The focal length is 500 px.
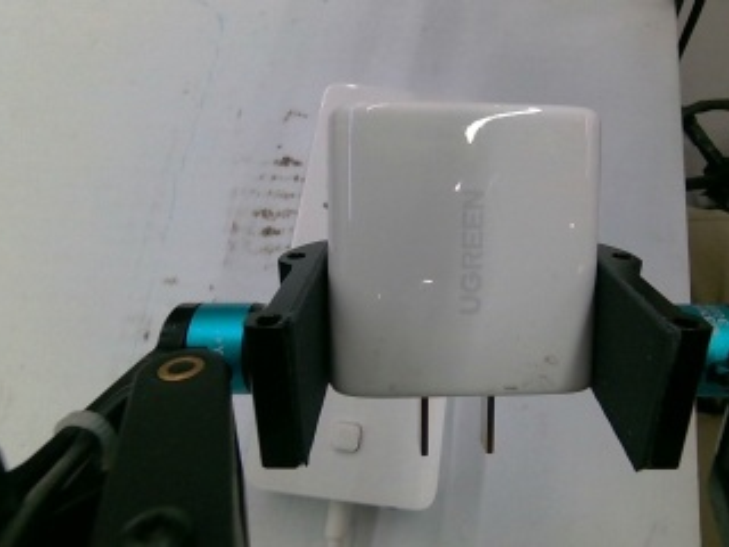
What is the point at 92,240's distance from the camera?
0.297 meters

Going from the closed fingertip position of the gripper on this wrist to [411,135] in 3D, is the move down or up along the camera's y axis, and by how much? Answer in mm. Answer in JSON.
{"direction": "up", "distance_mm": 31}

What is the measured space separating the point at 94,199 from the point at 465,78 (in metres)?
0.237

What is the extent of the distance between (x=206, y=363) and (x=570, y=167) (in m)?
0.068

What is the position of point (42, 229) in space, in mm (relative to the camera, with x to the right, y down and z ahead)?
(-185, -26, 301)

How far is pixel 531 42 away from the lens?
1.035 ft

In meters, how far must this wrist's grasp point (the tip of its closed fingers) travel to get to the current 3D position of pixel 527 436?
0.166

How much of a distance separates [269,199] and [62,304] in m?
0.126

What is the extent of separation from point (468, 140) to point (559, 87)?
26.2 centimetres

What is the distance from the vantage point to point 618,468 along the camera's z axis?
237mm

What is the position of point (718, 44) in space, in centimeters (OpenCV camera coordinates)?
(79.8, -51.7, 103.7)

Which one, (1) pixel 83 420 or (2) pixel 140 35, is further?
(2) pixel 140 35

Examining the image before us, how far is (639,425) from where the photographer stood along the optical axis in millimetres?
75

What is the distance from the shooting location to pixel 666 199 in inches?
10.91

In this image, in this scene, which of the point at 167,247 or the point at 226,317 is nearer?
the point at 226,317

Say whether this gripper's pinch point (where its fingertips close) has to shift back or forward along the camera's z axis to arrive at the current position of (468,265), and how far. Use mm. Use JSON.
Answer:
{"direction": "back", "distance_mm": 25}

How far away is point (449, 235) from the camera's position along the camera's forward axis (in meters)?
0.087

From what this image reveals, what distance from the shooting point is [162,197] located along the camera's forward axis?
302 millimetres

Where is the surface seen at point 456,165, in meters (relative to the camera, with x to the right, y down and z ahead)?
(0.016, -0.019, 0.085)

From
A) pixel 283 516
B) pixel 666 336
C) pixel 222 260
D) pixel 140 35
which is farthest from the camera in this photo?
pixel 140 35

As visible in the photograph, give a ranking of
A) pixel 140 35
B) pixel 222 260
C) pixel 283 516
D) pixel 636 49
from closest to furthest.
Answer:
pixel 283 516
pixel 222 260
pixel 636 49
pixel 140 35

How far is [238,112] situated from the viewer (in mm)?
315

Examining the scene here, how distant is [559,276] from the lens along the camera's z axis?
0.285ft

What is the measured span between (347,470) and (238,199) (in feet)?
0.542

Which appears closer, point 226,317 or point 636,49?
point 226,317

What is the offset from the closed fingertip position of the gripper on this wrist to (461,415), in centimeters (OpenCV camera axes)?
(3.0, 6.6, 13.9)

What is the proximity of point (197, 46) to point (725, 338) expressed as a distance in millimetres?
346
